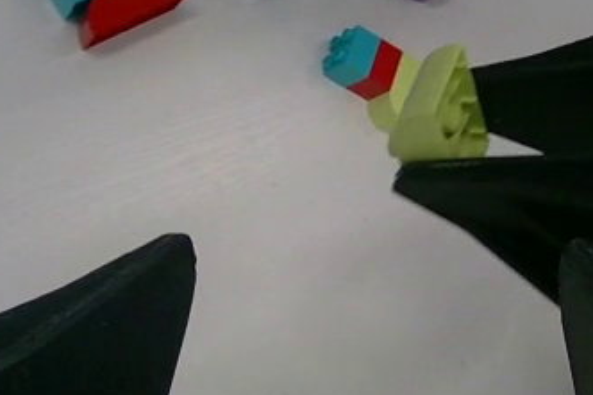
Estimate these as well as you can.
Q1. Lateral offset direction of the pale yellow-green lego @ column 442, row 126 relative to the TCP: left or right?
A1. right

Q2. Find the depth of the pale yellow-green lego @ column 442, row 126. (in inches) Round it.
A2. 9

